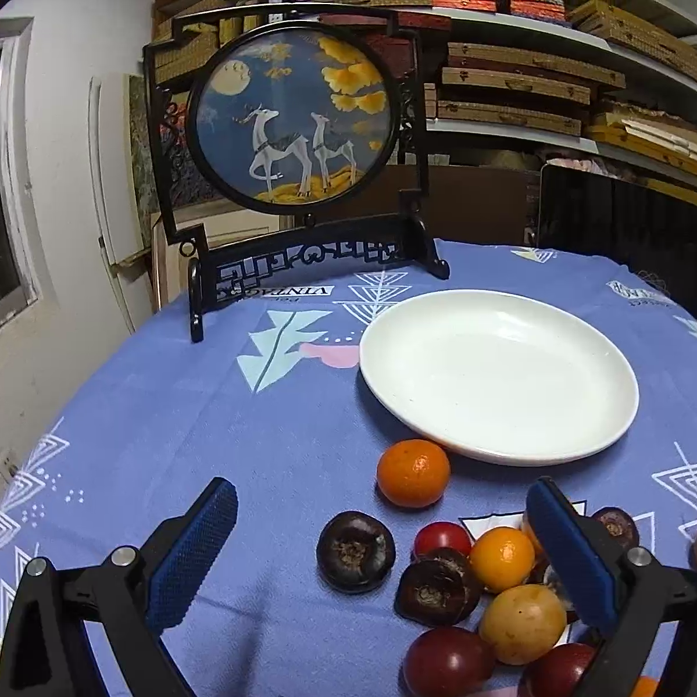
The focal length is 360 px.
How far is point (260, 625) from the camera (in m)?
0.153
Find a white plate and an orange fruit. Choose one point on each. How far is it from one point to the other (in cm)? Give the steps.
White plate: at (507, 379), depth ~ 31.4 cm
Orange fruit: at (413, 471), depth ~ 20.3 cm
Gap across the image ~ 11.1 cm
Depth gap = 31.4 - 20.3 = 11.1 cm
Total distance = sqrt(gap across the image**2 + depth gap**2) = sqrt(11.1**2 + 11.1**2) = 15.7 cm
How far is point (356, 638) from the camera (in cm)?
15.0
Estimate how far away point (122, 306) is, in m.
1.152
